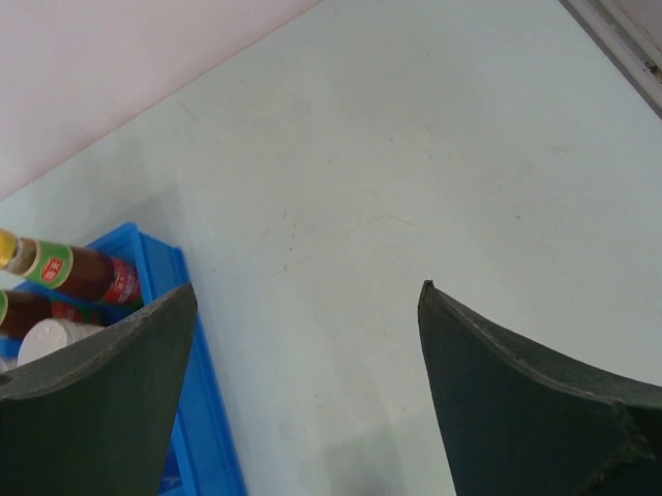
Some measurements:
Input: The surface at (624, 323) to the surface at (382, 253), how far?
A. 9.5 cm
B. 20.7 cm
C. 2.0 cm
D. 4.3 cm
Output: B. 20.7 cm
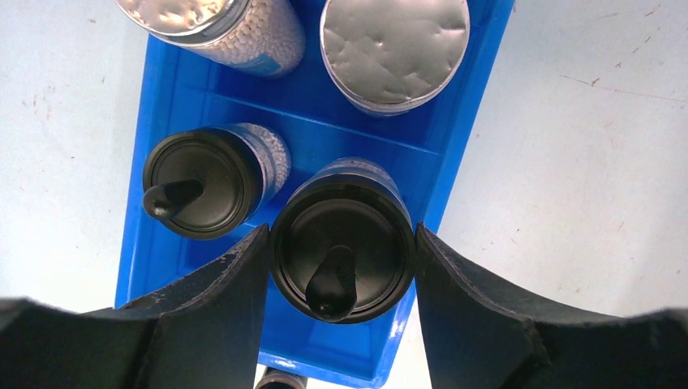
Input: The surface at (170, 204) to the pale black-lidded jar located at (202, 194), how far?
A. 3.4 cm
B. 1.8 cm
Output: A. 3.4 cm
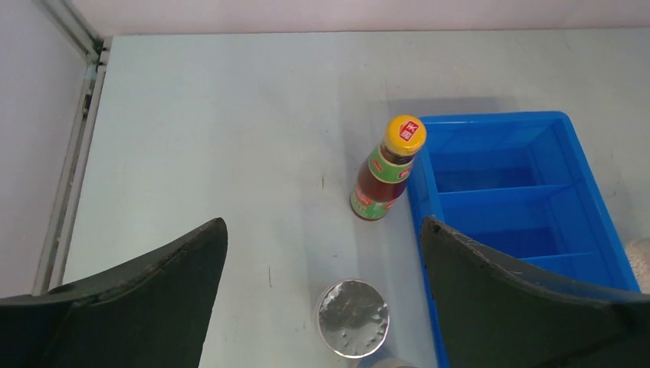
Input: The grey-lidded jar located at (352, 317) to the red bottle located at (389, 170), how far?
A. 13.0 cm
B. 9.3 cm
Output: A. 13.0 cm
